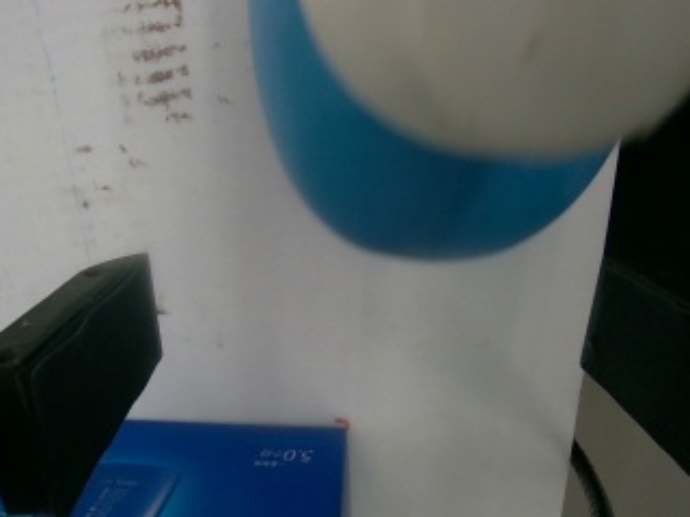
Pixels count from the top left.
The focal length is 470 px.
### camera to the spot at pixel <242, 225> distance pls
Use centimetres. No need to be exact.
Measured from the camera, the spot at pixel <242, 225> is 27 cm away.

### Let me know the depth of the spot at pixel <522, 380>. Use centimetres. No need to be exact.
The scene depth at the spot at pixel <522, 380> is 29 cm.

### Give me the depth of the spot at pixel <548, 453>. Use centimetres. No need to be exact.
From the lens, the spot at pixel <548, 453> is about 30 cm away.

